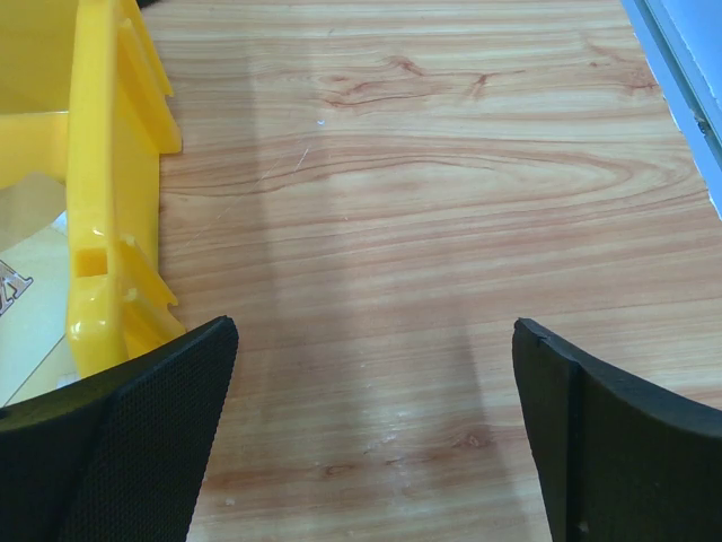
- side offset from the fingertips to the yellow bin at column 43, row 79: left: 136 mm
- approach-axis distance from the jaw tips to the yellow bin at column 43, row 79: 102 mm
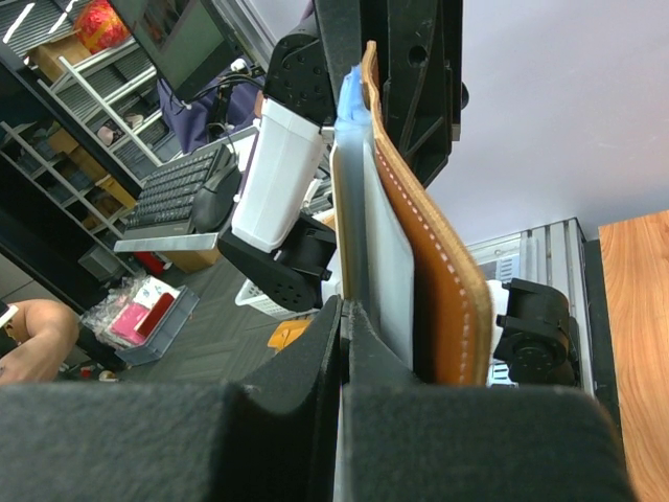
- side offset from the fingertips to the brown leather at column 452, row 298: right: 26 mm
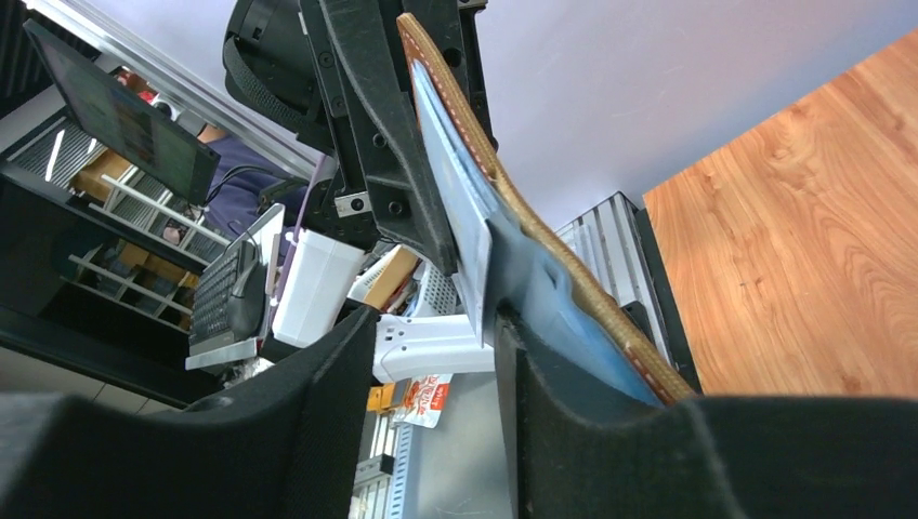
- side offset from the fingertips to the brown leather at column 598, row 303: right: 36 mm
